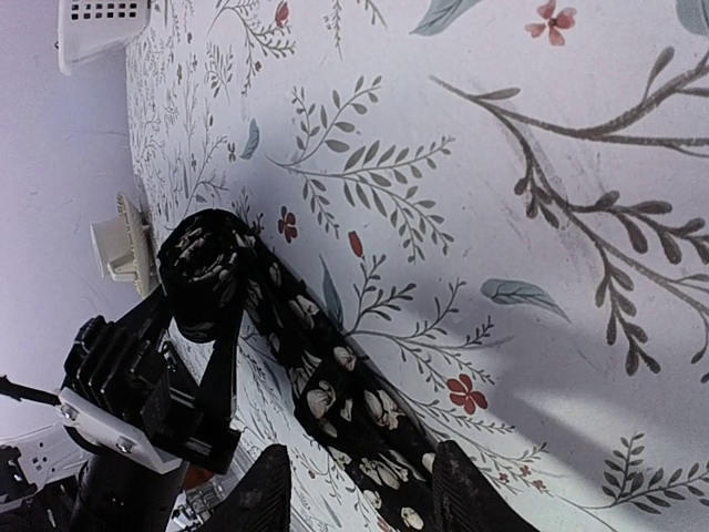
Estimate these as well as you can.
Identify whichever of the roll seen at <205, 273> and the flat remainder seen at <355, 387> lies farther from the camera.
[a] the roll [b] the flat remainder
a
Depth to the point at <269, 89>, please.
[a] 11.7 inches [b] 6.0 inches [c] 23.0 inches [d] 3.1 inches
b
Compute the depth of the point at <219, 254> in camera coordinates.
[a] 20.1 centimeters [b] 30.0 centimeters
a
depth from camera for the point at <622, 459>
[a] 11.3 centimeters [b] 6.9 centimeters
b
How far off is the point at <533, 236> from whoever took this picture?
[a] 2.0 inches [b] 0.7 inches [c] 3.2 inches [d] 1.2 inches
c
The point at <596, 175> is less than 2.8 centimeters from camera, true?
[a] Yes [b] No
b
